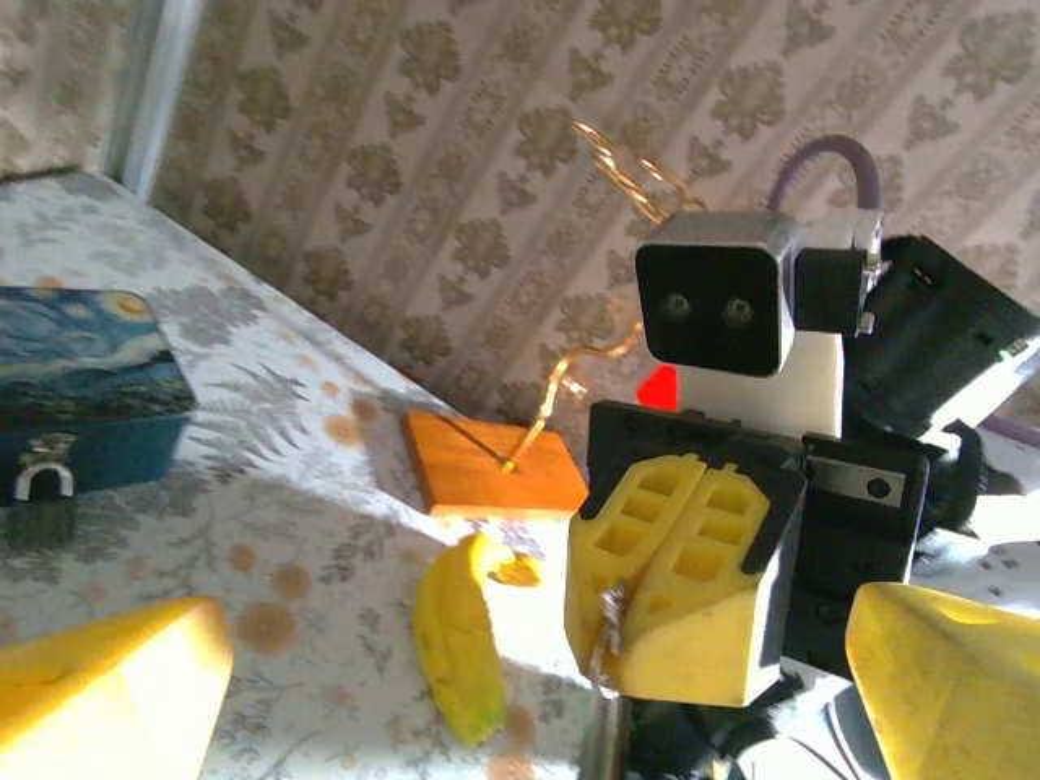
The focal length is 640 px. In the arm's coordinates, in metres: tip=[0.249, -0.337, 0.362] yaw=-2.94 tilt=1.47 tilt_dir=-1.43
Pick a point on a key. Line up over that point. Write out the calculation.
Key: pixel (613, 639)
Going straight down, the gripper lands: below the picture
Error right in the picture ≈ 0.034 m
Error up in the picture ≈ 0.026 m
Picture right, in the arm's axes = (cos(yaw), sin(yaw)) = (cos(-2.94), sin(-2.94)) = (-0.980, -0.200)
Picture up, in the arm's axes = (-sin(yaw), cos(yaw)) = (0.200, -0.980)
Move = error right · picture right + error up · picture up = 0.034 · (-0.980, -0.200) + 0.026 · (0.200, -0.980) = (-0.028, -0.032) m
New position = tip + move = (0.249, -0.337) + (-0.028, -0.032) = (0.221, -0.369) m
Distance to move = √((-0.028)² + (-0.032)²) = 0.043 m
Already lined up (within 0.02 m)? 0.043 ≥ 0.02, so no
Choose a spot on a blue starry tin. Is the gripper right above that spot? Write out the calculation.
Blue starry tin: pixel (82, 382)
Going straight down, the gripper lands: below the picture
Error right in the picture ≈ -0.185 m
Error up in the picture ≈ 0.280 m
Picture right, in the arm's axes = (cos(yaw), sin(yaw)) = (cos(-2.94), sin(-2.94)) = (-0.980, -0.200)
Picture up, in the arm's axes = (-sin(yaw), cos(yaw)) = (0.200, -0.980)
Move = error right · picture right + error up · picture up = -0.185 · (-0.980, -0.200) + 0.280 · (0.200, -0.980) = (0.237, -0.237) m
New position = tip + move = (0.249, -0.337) + (0.237, -0.237) = (0.486, -0.574) m
Distance to move = √(0.237² + (-0.237)²) = 0.335 m
Lined up (within 0.02 m)? 0.335 ≥ 0.02, so no
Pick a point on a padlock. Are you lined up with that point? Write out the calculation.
Padlock: pixel (44, 475)
Going straight down, the gripper lands: below the picture
Error right in the picture ≈ -0.176 m
Error up in the picture ≈ 0.235 m
Picture right, in the arm's axes = (cos(yaw), sin(yaw)) = (cos(-2.94), sin(-2.94)) = (-0.980, -0.200)
Picture up, in the arm's axes = (-sin(yaw), cos(yaw)) = (0.200, -0.980)
Move = error right · picture right + error up · picture up = -0.176 · (-0.980, -0.200) + 0.235 · (0.200, -0.980) = (0.219, -0.195) m
New position = tip + move = (0.249, -0.337) + (0.219, -0.195) = (0.468, -0.532) m
Distance to move = √(0.219² + (-0.195)²) = 0.293 m
Lined up (within 0.02 m)? 0.293 ≥ 0.02, so no
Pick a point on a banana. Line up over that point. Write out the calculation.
Banana: pixel (457, 636)
Going straight down, the gripper lands: below the picture
Error right in the picture ≈ 0.109 m
Error up in the picture ≈ 0.230 m
Picture right, in the arm's axes = (cos(yaw), sin(yaw)) = (cos(-2.94), sin(-2.94)) = (-0.980, -0.200)
Picture up, in the arm's axes = (-sin(yaw), cos(yaw)) = (0.200, -0.980)
Move = error right · picture right + error up · picture up = 0.109 · (-0.980, -0.200) + 0.230 · (0.200, -0.980) = (-0.061, -0.247) m
New position = tip + move = (0.249, -0.337) + (-0.061, -0.247) = (0.188, -0.584) m
Distance to move = √((-0.061)² + (-0.247)²) = 0.254 m
Already lined up (within 0.02 m)? 0.254 ≥ 0.02, so no
